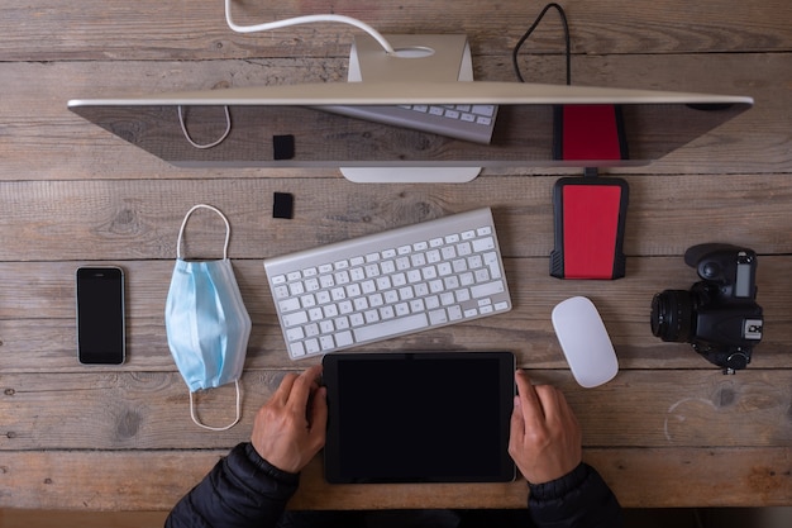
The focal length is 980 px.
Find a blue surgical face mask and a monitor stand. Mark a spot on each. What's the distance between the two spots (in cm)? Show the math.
Blue surgical face mask: pixel (208, 323), depth ≈ 115.1 cm
Monitor stand: pixel (402, 70), depth ≈ 102.7 cm
Offset across the image ≈ 35.5 cm
Depth offset = 115.1 - 102.7 = 12.4 cm
Distance = sqrt(offset across the image^2 + depth offset^2) = sqrt(35.5^2 + 12.4^2) = 37.6 cm
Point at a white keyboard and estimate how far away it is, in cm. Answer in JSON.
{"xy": [389, 284], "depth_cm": 116.1}
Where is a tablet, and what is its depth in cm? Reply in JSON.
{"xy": [419, 418], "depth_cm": 116.1}
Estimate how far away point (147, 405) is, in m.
1.190
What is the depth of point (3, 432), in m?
1.196
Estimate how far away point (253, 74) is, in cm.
116.2
